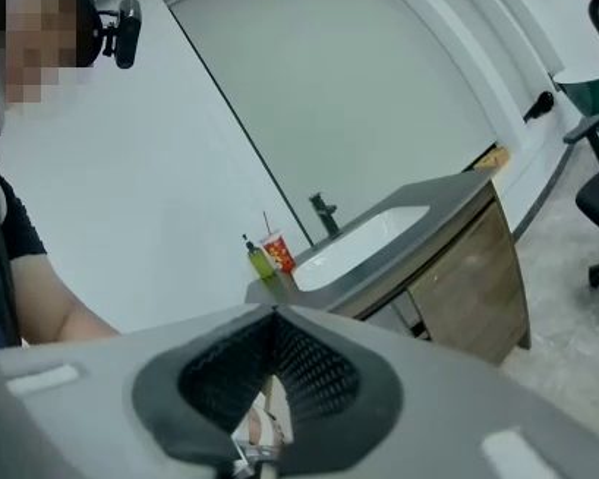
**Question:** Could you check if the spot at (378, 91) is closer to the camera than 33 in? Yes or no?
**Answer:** no

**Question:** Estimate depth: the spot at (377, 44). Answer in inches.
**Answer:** approx. 40.9 in

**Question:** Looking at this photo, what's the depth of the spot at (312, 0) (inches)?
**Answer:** approx. 37.1 in

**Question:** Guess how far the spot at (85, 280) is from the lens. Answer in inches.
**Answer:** approx. 33.6 in

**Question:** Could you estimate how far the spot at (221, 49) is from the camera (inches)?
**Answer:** approx. 36.3 in

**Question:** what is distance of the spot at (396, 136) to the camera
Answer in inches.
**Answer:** approx. 44.2 in

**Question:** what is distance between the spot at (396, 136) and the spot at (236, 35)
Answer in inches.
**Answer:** approx. 44.3 in

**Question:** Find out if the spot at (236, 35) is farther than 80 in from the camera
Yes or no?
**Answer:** no

